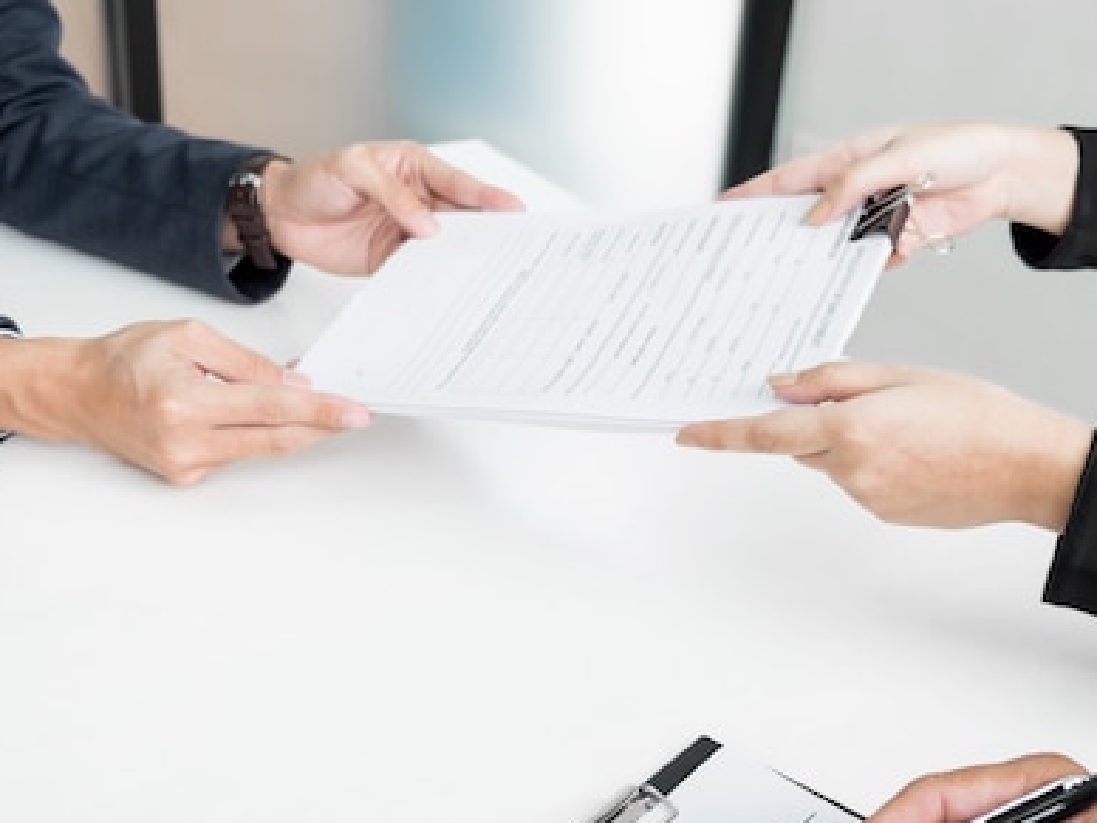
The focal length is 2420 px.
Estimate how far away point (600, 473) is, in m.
1.193
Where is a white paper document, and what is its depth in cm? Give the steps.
Location: (603, 312)
Edges: (303, 357), (875, 284)
Apparent span = sqrt((875 - 303)^2 + (357 - 284)^2) = 577 px
Actual span: about 27.6 cm
Distance from the camera = focal length * actual span / apparent span = 2420 * 27.6 / 577 = 115.8 cm
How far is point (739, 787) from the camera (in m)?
0.979
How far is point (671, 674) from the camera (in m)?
1.041
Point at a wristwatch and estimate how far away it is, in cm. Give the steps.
Location: (253, 213)
Edges: (250, 156), (258, 267)
Apparent span = sqrt((258 - 250)^2 + (267 - 156)^2) = 111 px
Actual span: about 6.2 cm
Distance from the camera = focal length * actual span / apparent span = 2420 * 6.2 / 111 = 135.2 cm
